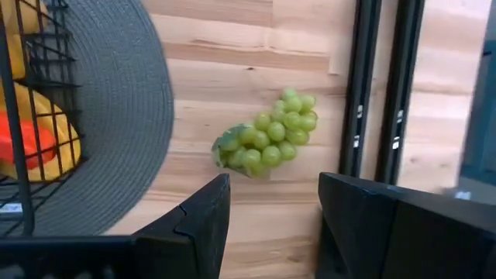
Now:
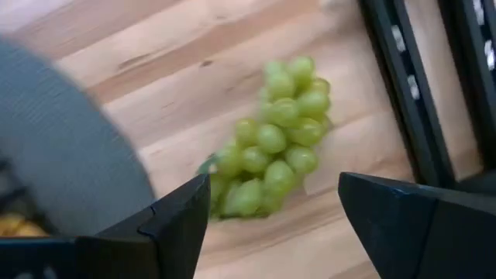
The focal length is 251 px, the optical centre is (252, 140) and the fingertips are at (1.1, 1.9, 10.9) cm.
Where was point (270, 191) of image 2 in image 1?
[265, 160]
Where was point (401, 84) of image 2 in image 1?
[350, 136]
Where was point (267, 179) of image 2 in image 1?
[264, 153]
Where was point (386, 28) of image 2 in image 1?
[356, 103]
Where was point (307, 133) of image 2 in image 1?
[297, 137]
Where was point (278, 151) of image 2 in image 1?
[277, 140]
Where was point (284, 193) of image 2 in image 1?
[270, 165]
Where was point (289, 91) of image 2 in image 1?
[298, 110]
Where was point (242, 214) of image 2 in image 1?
[244, 166]
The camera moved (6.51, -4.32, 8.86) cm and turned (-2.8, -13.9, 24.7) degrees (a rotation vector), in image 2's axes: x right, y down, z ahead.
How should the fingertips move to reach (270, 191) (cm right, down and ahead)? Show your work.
Same point in image 1: (265, 160)
Lens distortion: small
With the camera's turn undone = (265, 160) rotated by (2.8, 13.9, -24.7) degrees = (331, 128)
Parallax in y = 128 - 191 = -63 px
Pixels from centre = 128 - 140 = -12 px
Depth = (focal length × move down - pixels from centre × move ahead) / parallax = (251 × (-4.32) - (-12) × 8.86) / (-63) = (-1084.32 - (-106.32)) / (-63) = -978 / (-63) = 15.5 cm
Right of the camera = (x - centre x) × depth / focal length = (270 - 252) × 15.5 / 251 = 1.1 cm
Down from the camera = (y - centre y) × depth / focal length = (191 - 140) × 15.5 / 251 = 3.1 cm
Offset = (right, down, depth) - fingertips = (1.1, 3.1, 15.5) - (1.1, 1.9, 10.9) = (0.0, 1.2, 4.6) cm
Between the fingers? no
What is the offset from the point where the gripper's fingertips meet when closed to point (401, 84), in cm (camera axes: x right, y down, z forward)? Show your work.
Same point in image 1: (350, 136)
Lens distortion: small
With the camera's turn undone = (350, 136) rotated by (2.8, 13.9, -24.7) degrees = (412, 62)
Parallax in y = 62 - 84 = -22 px
Pixels from centre = 62 - 140 = -78 px
Depth = (focal length × move down - pixels from centre × move ahead) / parallax = (251 × (-4.32) - (-78) × 8.86) / (-22) = (-1084.32 - (-691.08)) / (-22) = -393.24 / (-22) = 17.9 cm
Right of the camera = (x - centre x) × depth / focal length = (401 - 252) × 17.9 / 251 = 10.6 cm
Down from the camera = (y - centre y) × depth / focal length = (84 - 140) × 17.9 / 251 = -4.0 cm
Offset = (right, down, depth) - fingertips = (10.6, -4.0, 17.9) - (1.1, 1.9, 10.9) = (9.5, -5.9, 7.0) cm
Between the fingers? no
